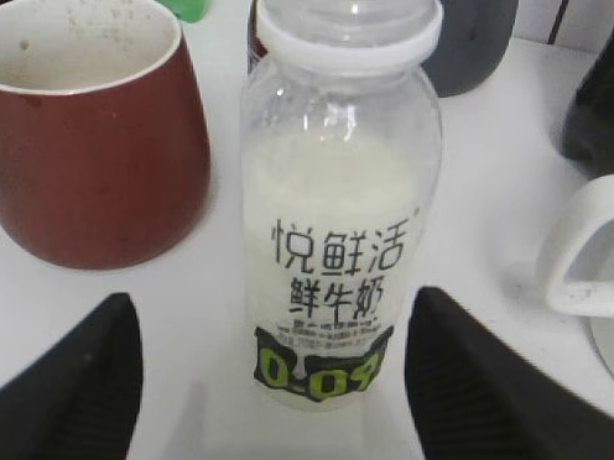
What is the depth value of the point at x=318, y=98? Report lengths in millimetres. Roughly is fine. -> about 130 mm
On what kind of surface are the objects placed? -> A plain white surface.
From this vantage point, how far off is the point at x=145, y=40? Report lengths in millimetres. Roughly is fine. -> about 242 mm
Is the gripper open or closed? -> The gripper is open.
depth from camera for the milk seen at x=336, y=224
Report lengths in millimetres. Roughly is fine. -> about 141 mm
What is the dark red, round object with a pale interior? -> It appears to be a ceramic cup.
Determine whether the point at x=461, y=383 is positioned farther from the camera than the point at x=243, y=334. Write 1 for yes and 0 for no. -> 0
